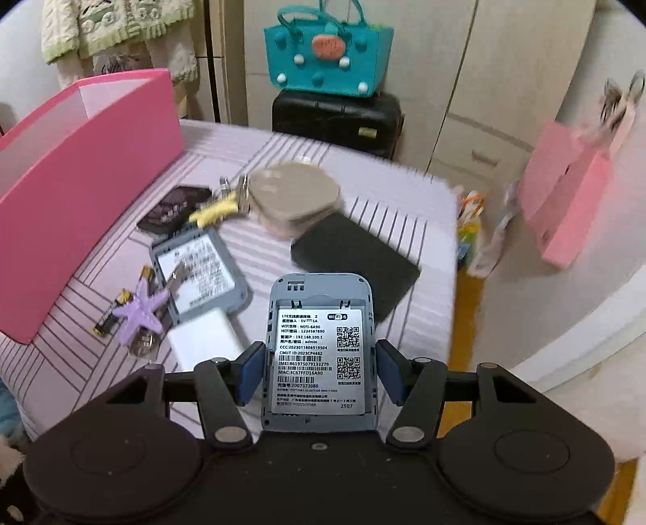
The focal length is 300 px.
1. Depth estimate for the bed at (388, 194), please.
It's about 11.7 in away.
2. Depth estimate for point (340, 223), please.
It's about 9.5 in away.
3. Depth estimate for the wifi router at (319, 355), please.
It's about 5.1 in away.
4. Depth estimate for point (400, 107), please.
It's about 33.1 in away.
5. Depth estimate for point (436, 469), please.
It's about 1.8 in away.
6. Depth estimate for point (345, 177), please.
It's about 12.1 in away.
